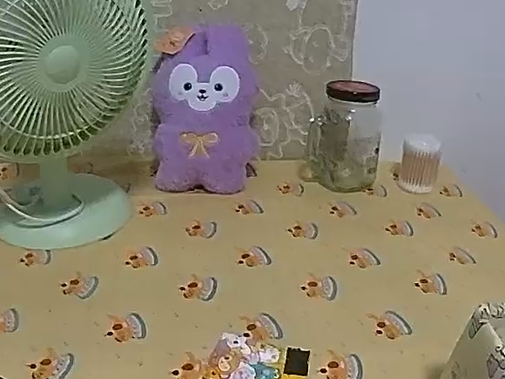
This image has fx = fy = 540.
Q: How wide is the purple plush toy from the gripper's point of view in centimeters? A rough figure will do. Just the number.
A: 12
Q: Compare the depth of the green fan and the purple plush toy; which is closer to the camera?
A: green fan
